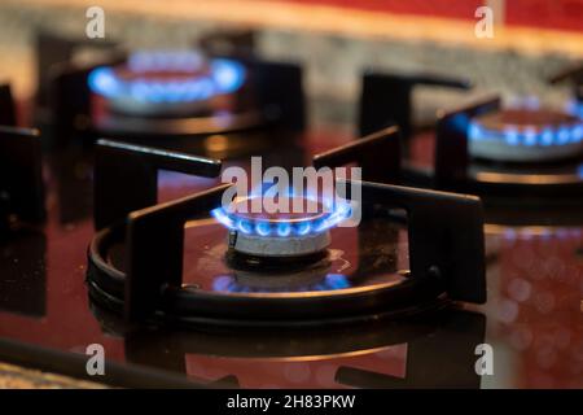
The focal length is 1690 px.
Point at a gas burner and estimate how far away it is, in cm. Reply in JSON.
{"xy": [266, 285], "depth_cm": 81.2}
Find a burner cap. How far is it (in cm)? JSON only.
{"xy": [281, 226], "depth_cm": 83.1}
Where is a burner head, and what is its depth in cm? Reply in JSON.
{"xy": [166, 82], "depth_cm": 116.1}
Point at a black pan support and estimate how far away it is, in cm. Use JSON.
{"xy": [428, 244], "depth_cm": 81.7}
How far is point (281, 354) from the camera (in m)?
0.764
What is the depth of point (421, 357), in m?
0.767
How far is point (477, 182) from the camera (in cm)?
98.4
